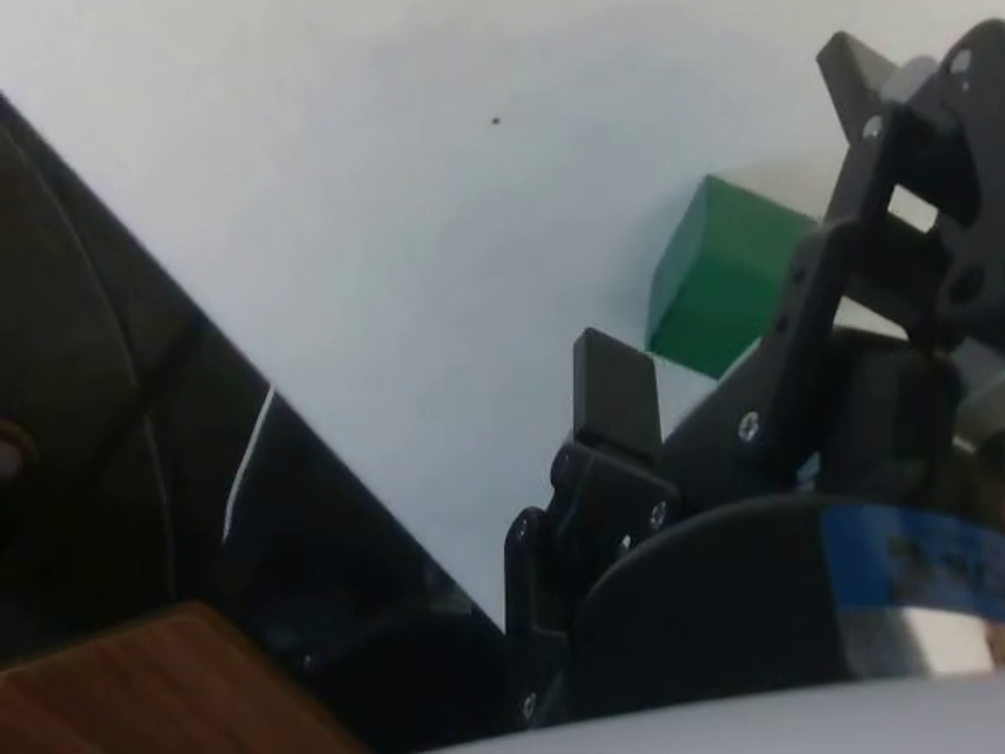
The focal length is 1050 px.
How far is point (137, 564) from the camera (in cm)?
168.4
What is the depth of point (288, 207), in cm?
41.5
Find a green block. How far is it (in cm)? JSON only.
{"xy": [728, 278], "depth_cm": 34.3}
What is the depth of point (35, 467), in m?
1.75
